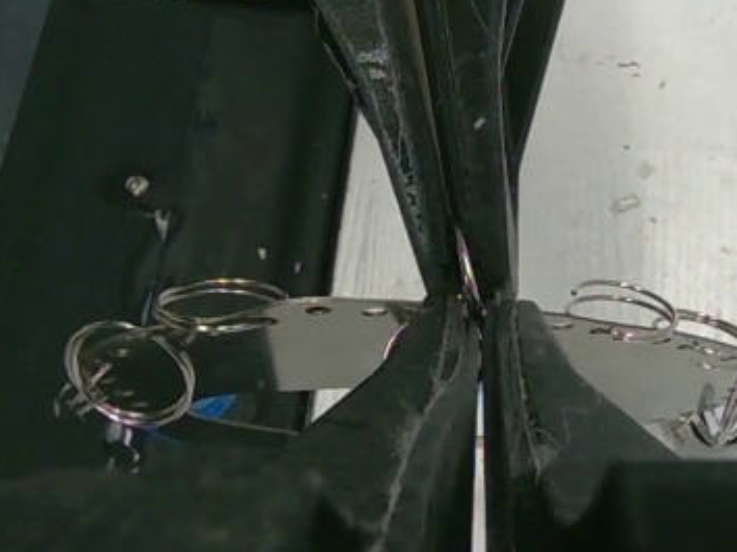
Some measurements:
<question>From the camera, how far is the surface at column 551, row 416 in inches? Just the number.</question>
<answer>3.6</answer>
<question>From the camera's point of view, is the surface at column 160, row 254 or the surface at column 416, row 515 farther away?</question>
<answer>surface at column 160, row 254</answer>
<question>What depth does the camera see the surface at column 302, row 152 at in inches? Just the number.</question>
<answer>14.3</answer>
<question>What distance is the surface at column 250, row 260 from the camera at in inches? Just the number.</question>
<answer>13.8</answer>
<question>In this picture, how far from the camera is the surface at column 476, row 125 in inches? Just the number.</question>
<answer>5.6</answer>
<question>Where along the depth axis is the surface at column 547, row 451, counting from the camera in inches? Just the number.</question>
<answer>3.3</answer>
